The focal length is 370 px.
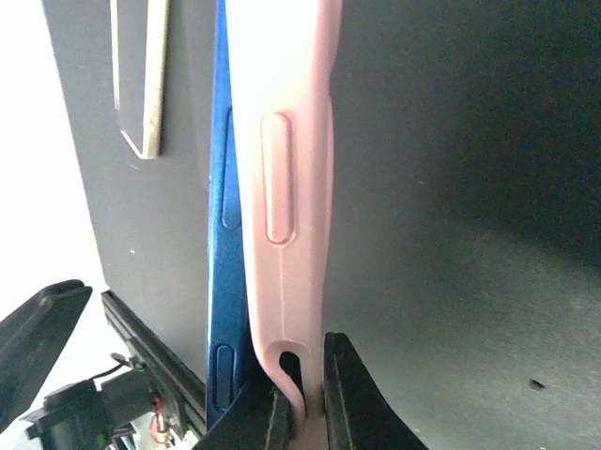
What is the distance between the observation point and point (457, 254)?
12.6cm

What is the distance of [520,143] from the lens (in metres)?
0.104

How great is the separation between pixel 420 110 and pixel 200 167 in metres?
0.175

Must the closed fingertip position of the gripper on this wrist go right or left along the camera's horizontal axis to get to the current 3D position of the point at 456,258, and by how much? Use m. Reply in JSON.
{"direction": "right", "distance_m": 0.053}

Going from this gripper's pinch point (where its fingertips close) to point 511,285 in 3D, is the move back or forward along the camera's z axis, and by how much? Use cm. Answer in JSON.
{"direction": "forward", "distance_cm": 1.9}

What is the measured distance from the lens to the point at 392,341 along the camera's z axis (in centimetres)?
15.9

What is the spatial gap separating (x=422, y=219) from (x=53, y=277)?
718 millimetres

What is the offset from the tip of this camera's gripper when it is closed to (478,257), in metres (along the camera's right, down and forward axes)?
(0.057, -0.023, 0.026)

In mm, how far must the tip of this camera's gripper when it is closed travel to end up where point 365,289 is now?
74

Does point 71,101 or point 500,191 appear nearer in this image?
point 500,191

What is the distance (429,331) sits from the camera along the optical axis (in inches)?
5.62

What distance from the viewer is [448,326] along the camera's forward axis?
0.446 feet

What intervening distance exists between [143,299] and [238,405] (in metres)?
0.456

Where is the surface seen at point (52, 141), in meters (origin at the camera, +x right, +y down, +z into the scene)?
(-0.432, -0.151, 0.642)

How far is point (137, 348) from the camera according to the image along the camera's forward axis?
1.704 ft

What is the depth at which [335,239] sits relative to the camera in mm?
172

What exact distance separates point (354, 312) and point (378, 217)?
2.00 inches

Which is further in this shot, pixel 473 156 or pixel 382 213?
pixel 382 213

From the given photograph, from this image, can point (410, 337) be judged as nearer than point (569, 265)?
No

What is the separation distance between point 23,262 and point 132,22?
21.49 inches

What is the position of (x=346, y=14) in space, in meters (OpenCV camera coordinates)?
(0.019, -0.081, 0.139)

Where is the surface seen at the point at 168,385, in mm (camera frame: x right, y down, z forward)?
(-155, 193, 441)

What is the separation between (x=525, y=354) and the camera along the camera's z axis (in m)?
0.116

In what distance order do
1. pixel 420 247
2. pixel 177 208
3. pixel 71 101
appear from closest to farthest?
pixel 420 247, pixel 177 208, pixel 71 101

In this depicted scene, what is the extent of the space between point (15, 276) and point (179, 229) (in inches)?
19.45

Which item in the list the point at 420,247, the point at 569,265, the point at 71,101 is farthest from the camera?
the point at 71,101

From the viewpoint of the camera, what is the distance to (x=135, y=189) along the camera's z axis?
393mm
